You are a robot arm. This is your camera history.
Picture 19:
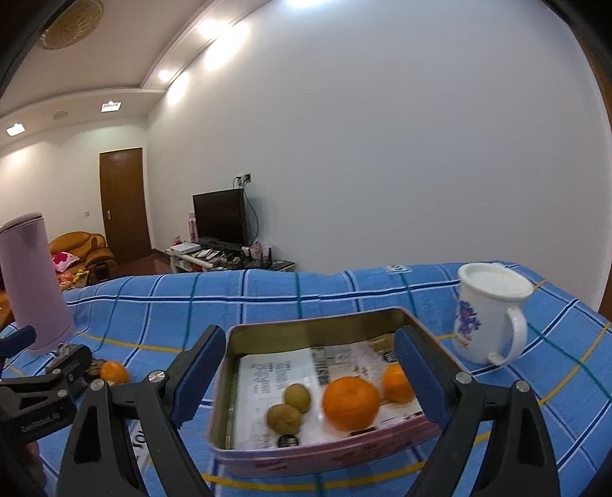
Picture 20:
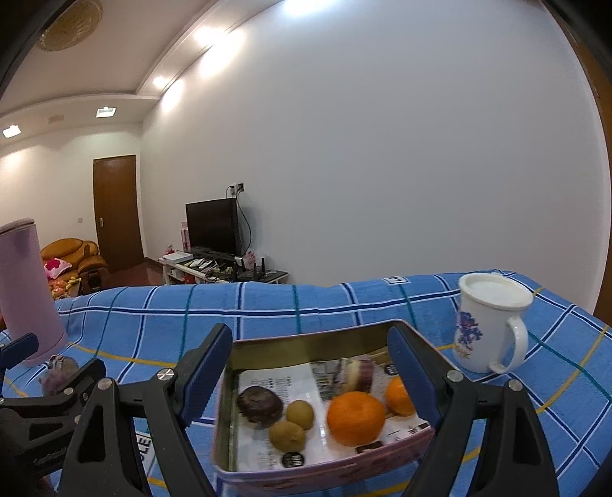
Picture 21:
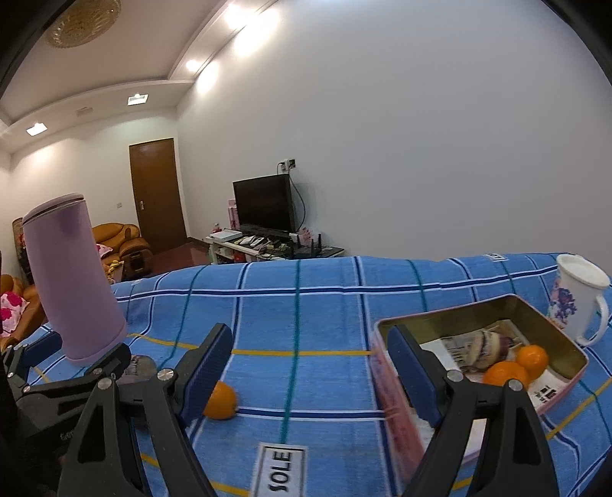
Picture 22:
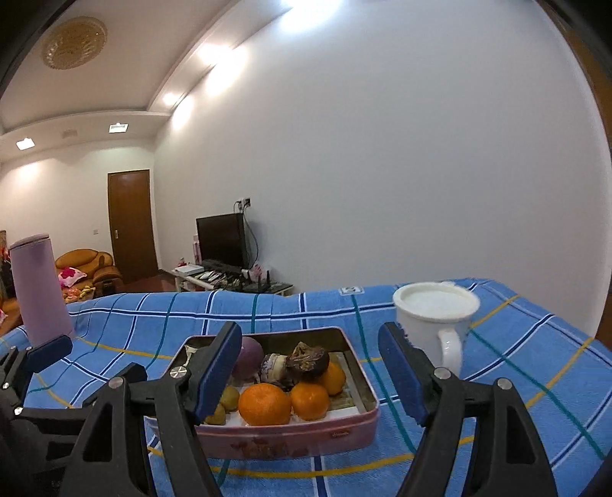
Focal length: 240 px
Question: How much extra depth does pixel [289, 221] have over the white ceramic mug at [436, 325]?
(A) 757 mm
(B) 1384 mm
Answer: B

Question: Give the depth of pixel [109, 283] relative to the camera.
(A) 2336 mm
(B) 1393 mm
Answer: A

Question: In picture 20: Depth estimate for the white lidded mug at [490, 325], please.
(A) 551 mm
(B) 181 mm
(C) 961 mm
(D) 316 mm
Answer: B

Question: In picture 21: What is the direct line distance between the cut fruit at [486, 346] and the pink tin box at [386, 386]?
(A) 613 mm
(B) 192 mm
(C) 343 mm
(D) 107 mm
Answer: D

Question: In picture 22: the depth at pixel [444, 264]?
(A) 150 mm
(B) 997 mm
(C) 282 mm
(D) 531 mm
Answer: B

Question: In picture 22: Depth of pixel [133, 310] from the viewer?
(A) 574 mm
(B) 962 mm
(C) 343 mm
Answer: C

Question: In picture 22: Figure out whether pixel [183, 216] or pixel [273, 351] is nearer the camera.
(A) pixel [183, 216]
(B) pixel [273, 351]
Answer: B

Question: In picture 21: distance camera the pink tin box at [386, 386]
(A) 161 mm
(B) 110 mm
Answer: A

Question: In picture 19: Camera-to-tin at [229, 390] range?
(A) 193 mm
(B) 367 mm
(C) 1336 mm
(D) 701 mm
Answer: A

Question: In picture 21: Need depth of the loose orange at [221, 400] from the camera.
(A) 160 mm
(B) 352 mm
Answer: A

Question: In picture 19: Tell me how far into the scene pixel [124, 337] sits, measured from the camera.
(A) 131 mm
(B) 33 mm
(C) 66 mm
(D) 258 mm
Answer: D

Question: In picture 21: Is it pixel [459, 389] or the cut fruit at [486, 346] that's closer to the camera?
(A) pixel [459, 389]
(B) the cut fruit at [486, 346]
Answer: A

